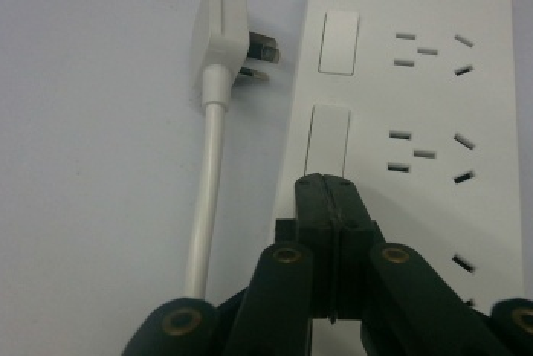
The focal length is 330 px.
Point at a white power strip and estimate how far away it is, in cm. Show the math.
Position in the image: (402, 126)
Opposite edges: (284, 156), (516, 156)
Apparent span = 516 - 284 = 232 px
Physical span ≈ 8.3 cm
Distance from the camera = focal length × physical span / apparent span = 330 × 8.3 / 232 = 11.8 cm
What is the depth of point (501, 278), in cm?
10.6
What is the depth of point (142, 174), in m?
0.15
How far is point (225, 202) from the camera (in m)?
0.14
